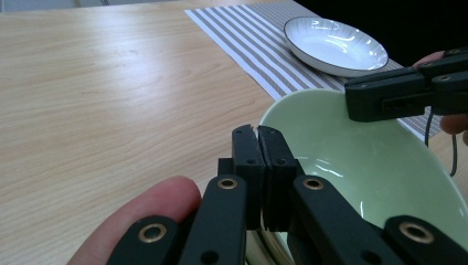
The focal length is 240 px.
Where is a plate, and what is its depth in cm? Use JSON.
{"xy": [330, 45], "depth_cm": 45.2}
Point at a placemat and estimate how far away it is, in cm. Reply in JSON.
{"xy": [243, 27], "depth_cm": 46.4}
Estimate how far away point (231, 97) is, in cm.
31.7
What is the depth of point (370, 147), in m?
0.178
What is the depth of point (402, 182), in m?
0.167
